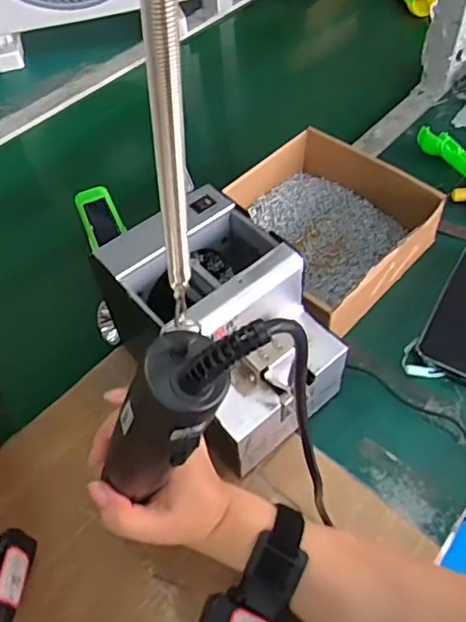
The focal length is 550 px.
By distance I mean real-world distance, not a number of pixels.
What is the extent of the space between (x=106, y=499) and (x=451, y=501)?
284 mm

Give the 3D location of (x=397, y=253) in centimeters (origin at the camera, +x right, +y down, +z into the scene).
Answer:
(16.2, -5.7, 53.7)

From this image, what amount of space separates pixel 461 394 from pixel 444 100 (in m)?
0.466

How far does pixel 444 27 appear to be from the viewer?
71.4cm

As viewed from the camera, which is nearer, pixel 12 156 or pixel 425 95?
pixel 425 95

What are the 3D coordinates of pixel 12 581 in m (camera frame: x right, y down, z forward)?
(-0.157, 0.192, 0.402)

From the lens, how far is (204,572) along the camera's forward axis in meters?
0.427

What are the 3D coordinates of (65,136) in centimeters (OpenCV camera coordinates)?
(-28.7, -30.0, 93.0)

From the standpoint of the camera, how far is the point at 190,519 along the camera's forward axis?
361mm

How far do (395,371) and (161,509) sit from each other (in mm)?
267

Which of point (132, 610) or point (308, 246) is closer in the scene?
point (132, 610)

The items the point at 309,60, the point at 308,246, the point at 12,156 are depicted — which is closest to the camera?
the point at 308,246

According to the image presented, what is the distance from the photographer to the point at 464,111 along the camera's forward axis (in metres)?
0.746

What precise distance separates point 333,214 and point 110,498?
42.0 centimetres

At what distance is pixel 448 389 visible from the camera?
51.0 centimetres

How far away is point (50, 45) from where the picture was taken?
3.001ft

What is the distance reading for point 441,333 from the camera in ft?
1.733

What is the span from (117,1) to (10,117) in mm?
271

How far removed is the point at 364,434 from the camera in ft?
1.614

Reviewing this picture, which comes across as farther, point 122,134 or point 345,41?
point 345,41

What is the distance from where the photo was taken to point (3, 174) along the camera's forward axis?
2.987 feet

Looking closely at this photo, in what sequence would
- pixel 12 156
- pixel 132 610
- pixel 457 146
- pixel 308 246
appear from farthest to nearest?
1. pixel 12 156
2. pixel 457 146
3. pixel 308 246
4. pixel 132 610

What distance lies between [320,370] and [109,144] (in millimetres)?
687
